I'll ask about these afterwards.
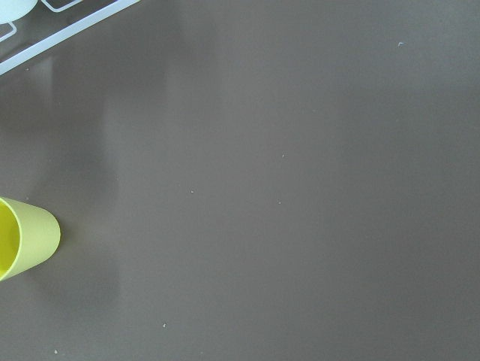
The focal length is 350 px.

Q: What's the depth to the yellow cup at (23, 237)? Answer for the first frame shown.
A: 11.2 inches
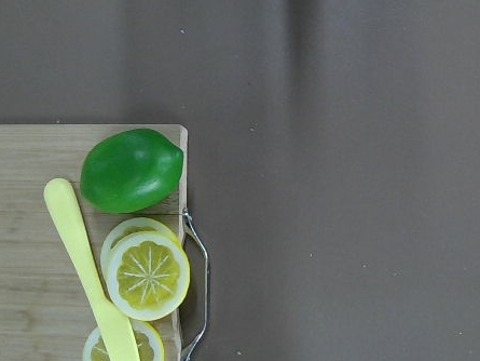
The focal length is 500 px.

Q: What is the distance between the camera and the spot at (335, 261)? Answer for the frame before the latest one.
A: 13.8 inches
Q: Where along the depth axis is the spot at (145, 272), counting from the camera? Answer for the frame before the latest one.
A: 13.7 inches
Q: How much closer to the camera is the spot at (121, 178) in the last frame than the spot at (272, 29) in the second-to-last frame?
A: 2.1 inches
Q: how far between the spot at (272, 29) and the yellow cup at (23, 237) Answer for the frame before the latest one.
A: 12.3 inches
